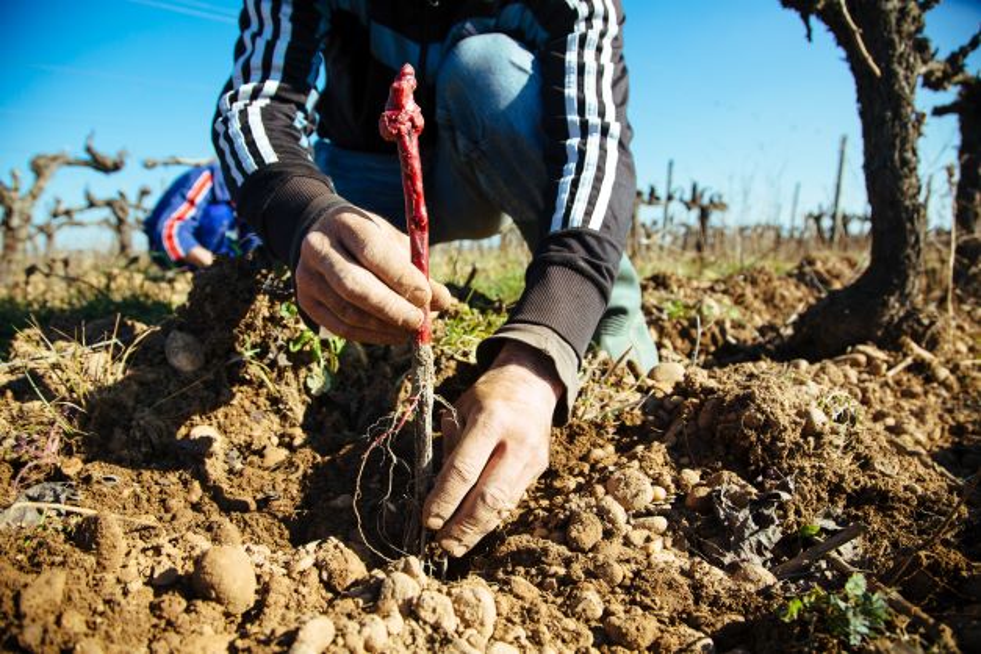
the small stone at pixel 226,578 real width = 5 cm
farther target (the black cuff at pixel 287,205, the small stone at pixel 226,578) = The black cuff
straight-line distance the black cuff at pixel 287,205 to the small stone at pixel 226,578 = 38 cm
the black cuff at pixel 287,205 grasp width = 9 cm
